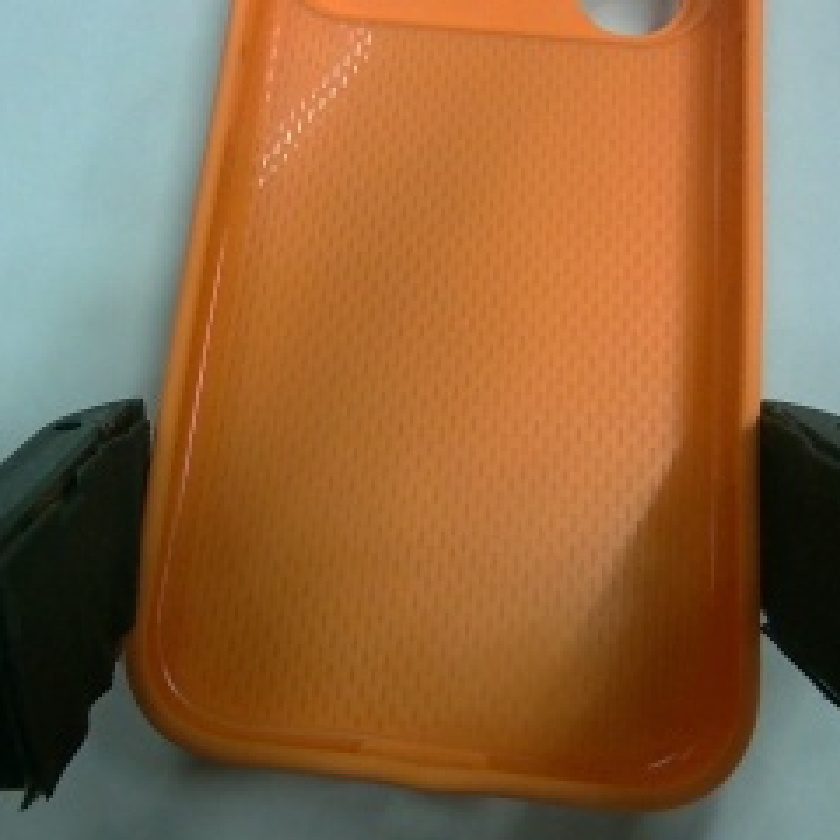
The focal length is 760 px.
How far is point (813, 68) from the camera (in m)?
0.128
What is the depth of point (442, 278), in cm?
9.6
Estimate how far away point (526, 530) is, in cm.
8.9
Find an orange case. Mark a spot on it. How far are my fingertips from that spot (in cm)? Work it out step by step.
Where the fingertips would meet: at (439, 471), depth ≈ 11.4 cm
Orange case: at (449, 603), depth ≈ 8.7 cm
Forward = object depth - fingertip depth = 8.7 - 11.4 = -2.7 cm
Right of the fingertips ≈ -0.1 cm
Down from the fingertips ≈ 1.3 cm
Distance = √(forward² + right² + down²) = √((-2.7)² + (-0.1)² + 1.3²) = 3.0 cm
